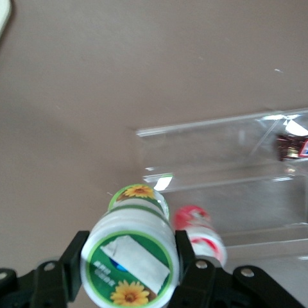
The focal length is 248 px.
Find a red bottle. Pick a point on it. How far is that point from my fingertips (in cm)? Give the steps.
Where the fingertips would meet: pixel (133, 239), depth: about 15.5 cm
Red bottle: pixel (200, 234), depth: about 26.8 cm
Ahead = object depth - fingertip depth = 26.8 - 15.5 = 11.3 cm
Right of the fingertips: about 6.6 cm
Down from the fingertips: about 3.4 cm
Total distance = sqrt(ahead^2 + right^2 + down^2) = sqrt(11.3^2 + 6.6^2 + 3.4^2) = 13.5 cm
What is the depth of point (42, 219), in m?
0.463
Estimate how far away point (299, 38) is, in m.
0.381
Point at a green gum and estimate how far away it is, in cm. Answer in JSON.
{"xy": [128, 257], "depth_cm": 12.9}
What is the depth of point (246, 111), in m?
0.406
